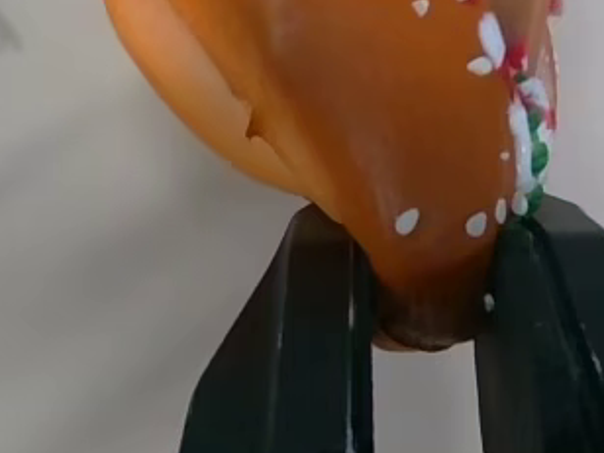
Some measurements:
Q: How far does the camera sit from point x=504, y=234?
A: 7.6 centimeters
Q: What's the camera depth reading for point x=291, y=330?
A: 6.7 centimeters
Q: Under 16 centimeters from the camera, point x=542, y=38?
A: yes
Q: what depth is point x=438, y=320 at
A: 7.8 centimeters
